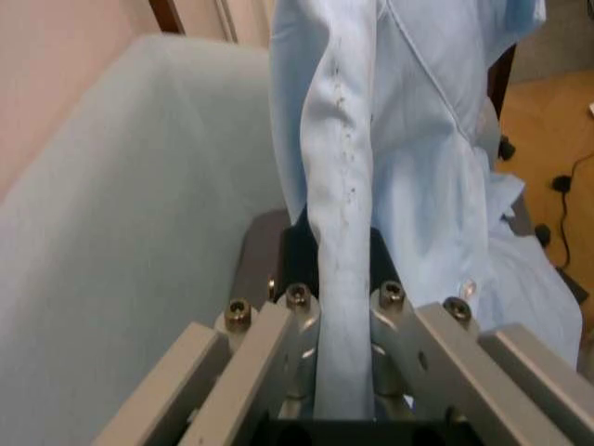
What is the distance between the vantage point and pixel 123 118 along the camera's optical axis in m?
0.483

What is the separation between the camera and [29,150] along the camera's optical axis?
0.410 metres

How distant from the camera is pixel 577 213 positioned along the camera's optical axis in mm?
976

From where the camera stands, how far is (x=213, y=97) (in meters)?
0.595

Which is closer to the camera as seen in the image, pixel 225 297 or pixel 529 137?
pixel 225 297

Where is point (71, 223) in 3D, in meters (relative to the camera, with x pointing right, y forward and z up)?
(-0.289, 0.385, 0.000)

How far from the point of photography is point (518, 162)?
1120mm

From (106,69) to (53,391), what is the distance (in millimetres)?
402

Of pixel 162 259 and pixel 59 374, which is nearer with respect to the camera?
pixel 59 374

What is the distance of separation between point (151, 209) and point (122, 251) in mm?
77

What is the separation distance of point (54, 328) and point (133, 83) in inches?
12.71

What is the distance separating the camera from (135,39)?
59.7 cm

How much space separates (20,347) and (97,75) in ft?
1.182

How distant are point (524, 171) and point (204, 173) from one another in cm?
113.5

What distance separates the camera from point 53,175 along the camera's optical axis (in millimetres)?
394

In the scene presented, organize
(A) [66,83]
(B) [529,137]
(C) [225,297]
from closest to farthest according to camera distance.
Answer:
(A) [66,83] < (C) [225,297] < (B) [529,137]

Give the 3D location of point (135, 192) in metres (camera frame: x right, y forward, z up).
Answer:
(-0.253, 0.473, 0.037)

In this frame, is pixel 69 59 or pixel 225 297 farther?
pixel 225 297

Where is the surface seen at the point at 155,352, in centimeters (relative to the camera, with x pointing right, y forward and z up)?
(-22.5, 48.1, -15.5)

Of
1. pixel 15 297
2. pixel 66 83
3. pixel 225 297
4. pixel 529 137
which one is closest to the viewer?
pixel 15 297

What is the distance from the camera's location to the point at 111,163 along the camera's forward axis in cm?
44.8

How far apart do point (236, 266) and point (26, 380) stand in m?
0.423

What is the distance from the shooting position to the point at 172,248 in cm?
53.9
